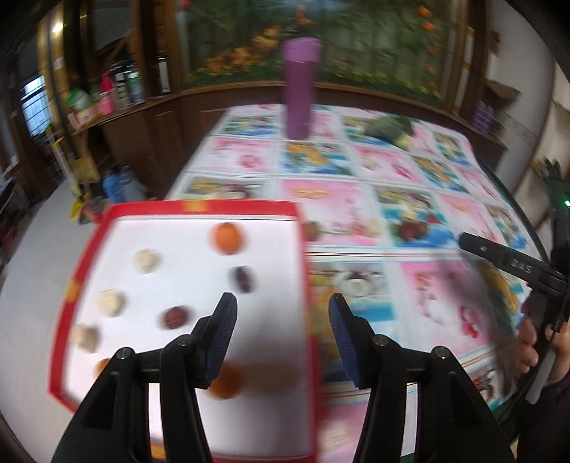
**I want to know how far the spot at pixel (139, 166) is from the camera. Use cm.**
127.3 centimetres

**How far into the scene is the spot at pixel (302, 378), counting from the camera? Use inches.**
6.1 inches

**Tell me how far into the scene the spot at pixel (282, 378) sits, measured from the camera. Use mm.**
154 millimetres

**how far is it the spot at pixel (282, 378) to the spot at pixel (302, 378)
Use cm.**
1.6 centimetres

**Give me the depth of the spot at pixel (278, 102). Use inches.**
43.1 inches

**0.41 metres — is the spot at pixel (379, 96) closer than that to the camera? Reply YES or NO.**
NO

